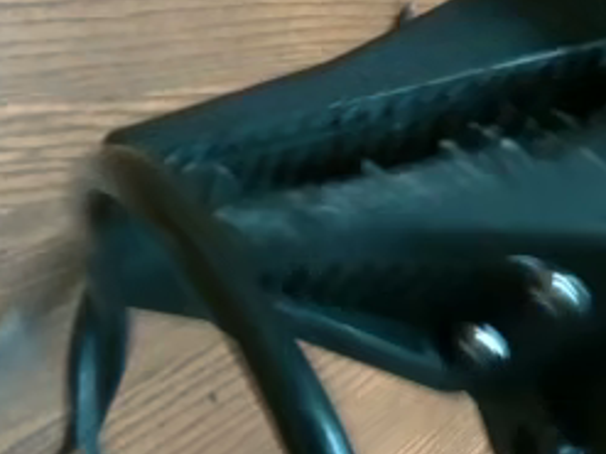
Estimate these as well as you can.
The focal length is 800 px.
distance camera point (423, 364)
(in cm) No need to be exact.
About 13 centimetres from the camera.

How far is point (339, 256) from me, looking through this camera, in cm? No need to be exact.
Roughly 10 centimetres from the viewpoint.

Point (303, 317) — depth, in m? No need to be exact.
I'd estimate 0.11 metres.

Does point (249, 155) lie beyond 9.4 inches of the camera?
Nope

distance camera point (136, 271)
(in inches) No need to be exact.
Maybe 4 inches.

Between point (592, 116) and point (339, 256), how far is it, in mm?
Roughly 46 millimetres.

